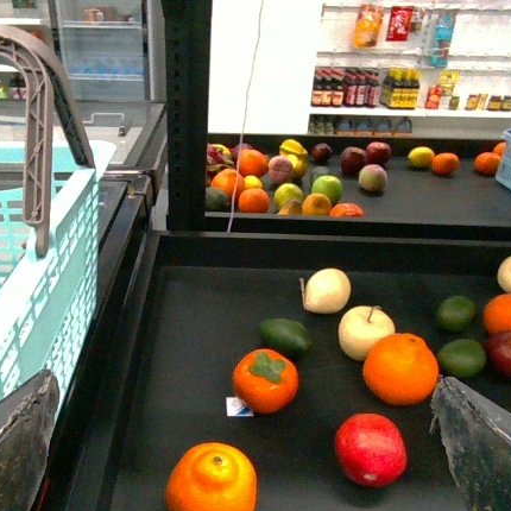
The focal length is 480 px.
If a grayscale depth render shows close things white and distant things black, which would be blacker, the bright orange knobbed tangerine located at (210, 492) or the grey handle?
The bright orange knobbed tangerine
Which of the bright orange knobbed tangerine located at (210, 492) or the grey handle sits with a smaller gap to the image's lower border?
The bright orange knobbed tangerine
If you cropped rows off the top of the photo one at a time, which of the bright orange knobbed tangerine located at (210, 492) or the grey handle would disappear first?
The grey handle
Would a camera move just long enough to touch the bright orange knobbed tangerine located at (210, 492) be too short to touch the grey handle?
No
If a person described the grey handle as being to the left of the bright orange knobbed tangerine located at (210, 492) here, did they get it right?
Yes
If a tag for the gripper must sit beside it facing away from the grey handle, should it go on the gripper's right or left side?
Right
